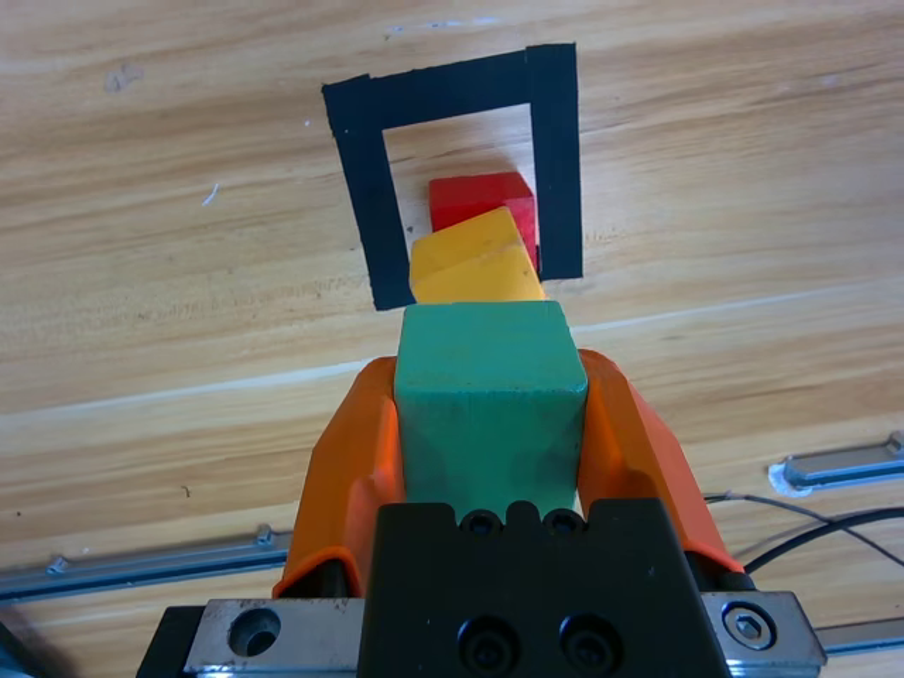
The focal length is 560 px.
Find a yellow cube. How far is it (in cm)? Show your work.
Location: (475, 260)
Endpoints: (414, 293), (525, 251)
Size in the image = √((525 − 414)² + (293 − 251)²) = 119 px
Actual size ≈ 3.8 cm
Depth = focal length × actual size ÷ size in the image = 560 × 3.8 ÷ 119 = 17.9 cm
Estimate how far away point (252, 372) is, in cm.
28.9
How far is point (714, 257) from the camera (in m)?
0.268
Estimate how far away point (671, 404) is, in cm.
31.2
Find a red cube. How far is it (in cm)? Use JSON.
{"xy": [459, 198], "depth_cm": 21.4}
